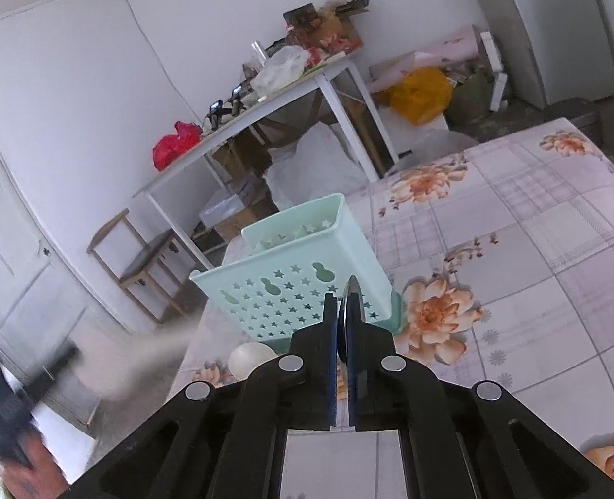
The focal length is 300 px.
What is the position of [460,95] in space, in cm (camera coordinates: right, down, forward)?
(86.1, -88.7, 141.9)

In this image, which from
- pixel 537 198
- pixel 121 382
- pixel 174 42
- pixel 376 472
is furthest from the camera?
pixel 174 42

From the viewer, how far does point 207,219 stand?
62.03 inches

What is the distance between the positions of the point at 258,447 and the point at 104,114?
2.465 m

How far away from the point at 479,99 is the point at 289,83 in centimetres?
125.6

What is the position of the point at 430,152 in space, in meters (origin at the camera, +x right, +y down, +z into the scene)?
(0.533, -0.423, 1.198)

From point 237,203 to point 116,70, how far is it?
1739mm

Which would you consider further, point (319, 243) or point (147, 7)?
point (147, 7)

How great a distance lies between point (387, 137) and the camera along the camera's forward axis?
56.73 inches

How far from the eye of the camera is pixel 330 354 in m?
0.087

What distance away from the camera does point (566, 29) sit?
2.566ft

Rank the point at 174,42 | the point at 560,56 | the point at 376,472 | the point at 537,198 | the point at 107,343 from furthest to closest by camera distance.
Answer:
1. the point at 174,42
2. the point at 107,343
3. the point at 560,56
4. the point at 537,198
5. the point at 376,472

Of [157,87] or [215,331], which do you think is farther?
[157,87]

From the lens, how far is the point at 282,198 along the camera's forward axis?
5.143 ft

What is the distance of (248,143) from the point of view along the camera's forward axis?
211.3 cm

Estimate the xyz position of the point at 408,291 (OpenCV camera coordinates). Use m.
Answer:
(0.113, 0.049, 0.325)

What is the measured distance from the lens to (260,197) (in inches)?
60.17

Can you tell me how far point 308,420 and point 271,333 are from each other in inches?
11.26

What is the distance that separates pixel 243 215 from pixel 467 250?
1.323 metres

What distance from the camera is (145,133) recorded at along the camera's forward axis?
2.023 metres

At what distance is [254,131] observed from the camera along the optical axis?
7.235 feet

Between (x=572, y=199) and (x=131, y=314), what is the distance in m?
2.150

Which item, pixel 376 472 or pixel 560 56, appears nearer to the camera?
pixel 376 472
